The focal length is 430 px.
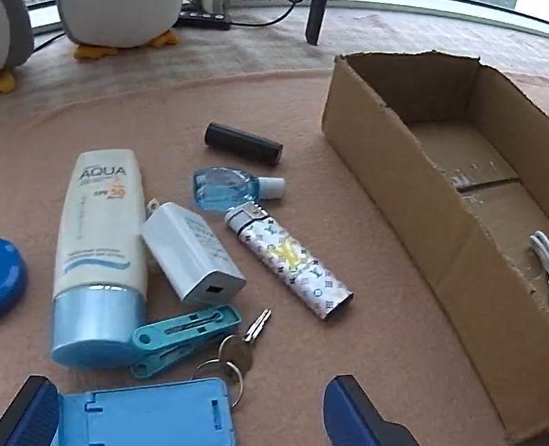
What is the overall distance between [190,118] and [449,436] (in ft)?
0.88

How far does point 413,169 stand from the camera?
22.7cm

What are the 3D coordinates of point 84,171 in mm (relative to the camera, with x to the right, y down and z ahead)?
(-107, -31, 231)

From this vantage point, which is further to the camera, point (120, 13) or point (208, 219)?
point (120, 13)

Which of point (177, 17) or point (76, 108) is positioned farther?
point (177, 17)

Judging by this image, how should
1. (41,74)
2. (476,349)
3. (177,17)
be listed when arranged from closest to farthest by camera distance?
1. (476,349)
2. (41,74)
3. (177,17)

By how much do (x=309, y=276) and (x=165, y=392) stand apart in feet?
0.30

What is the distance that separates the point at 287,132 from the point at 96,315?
0.658 ft

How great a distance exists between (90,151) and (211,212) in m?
0.10

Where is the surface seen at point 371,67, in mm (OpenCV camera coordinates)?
(73, -111, 294)

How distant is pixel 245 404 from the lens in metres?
0.18

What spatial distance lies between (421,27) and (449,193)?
1.524 ft

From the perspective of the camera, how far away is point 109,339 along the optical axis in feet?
0.53

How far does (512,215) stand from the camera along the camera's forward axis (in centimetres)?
29.2

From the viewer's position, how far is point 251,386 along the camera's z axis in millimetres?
186

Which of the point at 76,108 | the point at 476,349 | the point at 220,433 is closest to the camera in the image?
the point at 220,433

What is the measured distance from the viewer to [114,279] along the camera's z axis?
0.591 ft

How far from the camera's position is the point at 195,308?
207mm

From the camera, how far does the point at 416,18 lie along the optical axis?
1.898ft

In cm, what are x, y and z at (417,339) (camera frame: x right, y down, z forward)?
(7.7, 5.9, 21.5)

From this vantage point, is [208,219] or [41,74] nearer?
[208,219]

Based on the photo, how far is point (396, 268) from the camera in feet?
0.80

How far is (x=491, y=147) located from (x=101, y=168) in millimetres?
311
